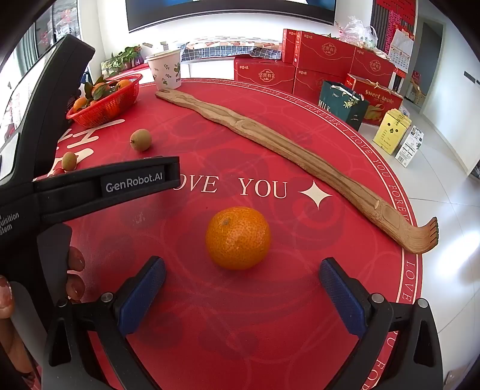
### Which horizontal direction does the white patterned cup take toward the long wooden back scratcher in this image, right or left?
Right

### Check this for me: is the orange seen at <237, 237> narrower than 9 centimeters?
Yes

### Direction check: does moving the orange seen at <237, 237> to the basket seen at <114, 104> mean going left or right in the image?
Left

### Would a robot that picked up the orange seen at <237, 237> and carried it to the white patterned cup need to move it farther from the camera or closer to the camera?
Farther

